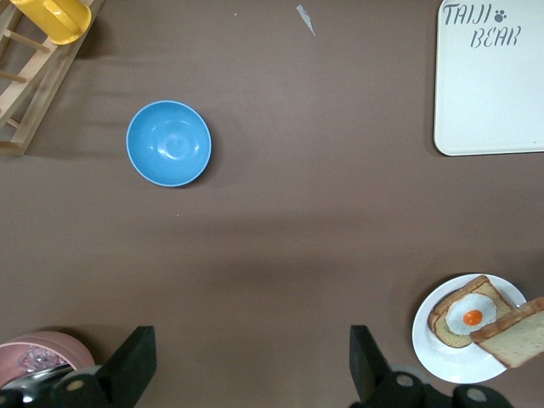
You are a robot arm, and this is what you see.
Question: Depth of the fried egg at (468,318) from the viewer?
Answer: 0.591 metres

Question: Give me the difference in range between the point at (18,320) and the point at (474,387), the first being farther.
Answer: 0.525 metres

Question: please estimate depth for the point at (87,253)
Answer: 0.602 metres

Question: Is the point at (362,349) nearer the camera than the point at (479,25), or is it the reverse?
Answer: The point at (362,349)

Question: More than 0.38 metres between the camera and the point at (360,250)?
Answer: Yes

